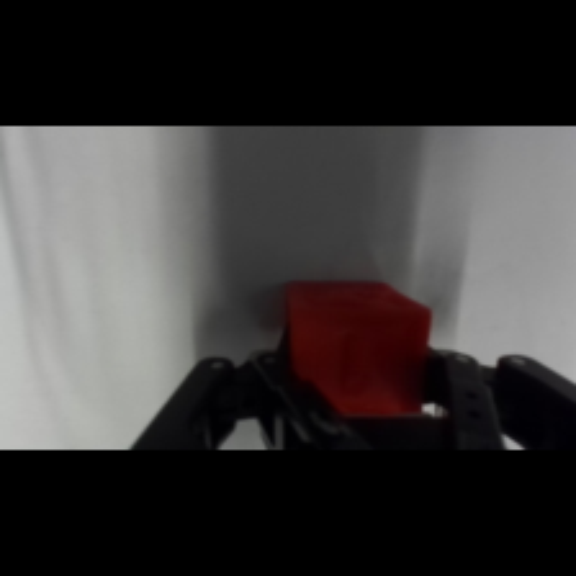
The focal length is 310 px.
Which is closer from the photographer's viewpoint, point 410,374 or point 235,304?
point 410,374

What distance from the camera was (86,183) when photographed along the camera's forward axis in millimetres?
149

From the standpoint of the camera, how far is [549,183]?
165mm

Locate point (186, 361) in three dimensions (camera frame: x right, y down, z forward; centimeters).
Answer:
(-5.6, 3.8, 17.0)

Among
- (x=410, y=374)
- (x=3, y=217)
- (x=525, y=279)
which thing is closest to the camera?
(x=410, y=374)

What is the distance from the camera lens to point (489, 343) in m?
0.181

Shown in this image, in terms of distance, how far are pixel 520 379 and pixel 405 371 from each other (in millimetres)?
38

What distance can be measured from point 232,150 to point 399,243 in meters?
0.097

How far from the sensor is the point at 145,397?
0.567ft

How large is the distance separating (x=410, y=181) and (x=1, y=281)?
0.213 meters

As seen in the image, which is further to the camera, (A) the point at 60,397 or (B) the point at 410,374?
(A) the point at 60,397

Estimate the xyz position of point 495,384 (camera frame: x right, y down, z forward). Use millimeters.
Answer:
(77, 35, 116)

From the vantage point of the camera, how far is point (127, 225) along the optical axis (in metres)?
0.154

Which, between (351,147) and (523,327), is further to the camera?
(523,327)

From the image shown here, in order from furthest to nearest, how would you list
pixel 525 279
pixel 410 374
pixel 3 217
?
1. pixel 525 279
2. pixel 3 217
3. pixel 410 374

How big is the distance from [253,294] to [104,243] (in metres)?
0.078

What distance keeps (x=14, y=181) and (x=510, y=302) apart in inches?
10.39

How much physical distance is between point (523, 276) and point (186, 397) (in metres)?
0.185

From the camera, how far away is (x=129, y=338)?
0.166 meters

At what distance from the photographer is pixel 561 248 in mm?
172

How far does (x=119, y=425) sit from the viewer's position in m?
0.175

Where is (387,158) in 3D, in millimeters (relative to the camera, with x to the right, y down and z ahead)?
(49, -67, 156)

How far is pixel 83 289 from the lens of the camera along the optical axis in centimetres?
15.9
